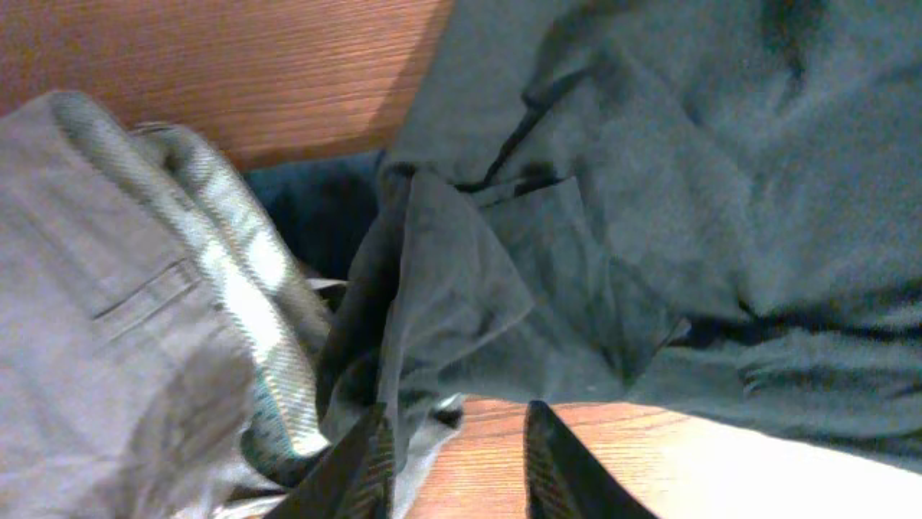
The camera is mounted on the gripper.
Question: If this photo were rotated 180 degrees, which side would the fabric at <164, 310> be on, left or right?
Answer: Right

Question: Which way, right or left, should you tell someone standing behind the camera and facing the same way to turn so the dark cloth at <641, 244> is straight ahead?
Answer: Right

